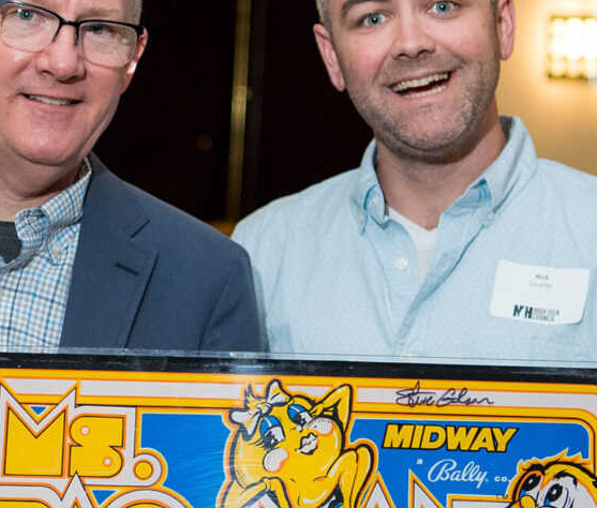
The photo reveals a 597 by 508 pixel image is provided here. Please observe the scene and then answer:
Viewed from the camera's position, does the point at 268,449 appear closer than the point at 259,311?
Yes

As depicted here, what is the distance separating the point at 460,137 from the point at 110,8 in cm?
55

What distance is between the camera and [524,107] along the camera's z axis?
6.89m

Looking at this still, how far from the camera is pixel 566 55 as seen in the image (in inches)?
267

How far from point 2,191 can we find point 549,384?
30.7 inches

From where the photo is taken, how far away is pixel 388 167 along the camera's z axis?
1824 millimetres

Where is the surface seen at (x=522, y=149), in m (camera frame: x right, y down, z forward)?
(0.35, -0.16, 1.79)

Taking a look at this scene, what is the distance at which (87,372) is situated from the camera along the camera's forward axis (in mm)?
1315

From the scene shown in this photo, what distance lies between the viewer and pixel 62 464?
4.29 feet

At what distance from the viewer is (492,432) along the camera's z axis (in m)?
1.33

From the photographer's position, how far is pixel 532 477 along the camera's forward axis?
1.34 metres

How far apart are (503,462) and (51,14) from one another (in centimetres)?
82

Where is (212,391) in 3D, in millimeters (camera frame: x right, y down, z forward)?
(-101, 162, 1319)

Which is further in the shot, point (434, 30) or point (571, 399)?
point (434, 30)

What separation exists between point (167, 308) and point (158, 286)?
0.04 metres

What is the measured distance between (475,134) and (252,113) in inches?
226

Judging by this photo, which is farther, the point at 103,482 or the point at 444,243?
the point at 444,243

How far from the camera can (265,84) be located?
7389mm

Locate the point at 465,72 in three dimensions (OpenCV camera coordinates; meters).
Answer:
(0.25, -0.27, 1.70)

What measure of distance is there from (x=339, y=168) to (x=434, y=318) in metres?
5.58

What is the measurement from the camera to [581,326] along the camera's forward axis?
164cm
